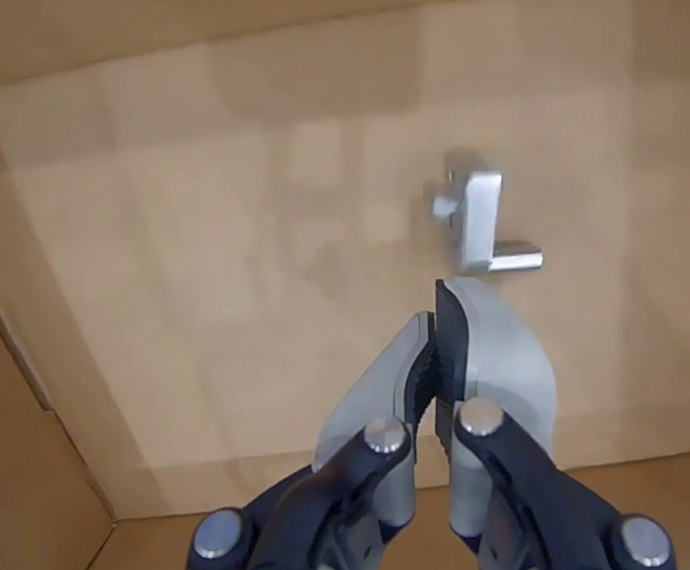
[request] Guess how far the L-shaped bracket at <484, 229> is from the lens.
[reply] The L-shaped bracket at <484, 229> appears at a camera distance of 13.7 cm.
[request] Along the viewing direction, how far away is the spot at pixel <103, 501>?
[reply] The spot at pixel <103, 501> has a depth from the camera of 22.7 cm.
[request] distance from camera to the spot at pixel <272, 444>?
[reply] In this image, the depth of the spot at pixel <272, 444> is roughly 20.7 cm.
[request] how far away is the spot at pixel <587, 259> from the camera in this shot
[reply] The z-distance from the camera to the spot at pixel <587, 259> is 16.1 cm.
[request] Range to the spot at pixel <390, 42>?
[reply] The distance from the camera to the spot at pixel <390, 42> is 14.6 cm.
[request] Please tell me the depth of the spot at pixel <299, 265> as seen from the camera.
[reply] In camera coordinates, the spot at pixel <299, 265> has a depth of 17.7 cm.
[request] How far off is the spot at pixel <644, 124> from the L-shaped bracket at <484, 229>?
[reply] The Euclidean distance from the L-shaped bracket at <484, 229> to the spot at pixel <644, 124> measures 7.3 cm.
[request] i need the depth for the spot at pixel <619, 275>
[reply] In this image, the depth of the spot at pixel <619, 275> is roughly 16.2 cm.
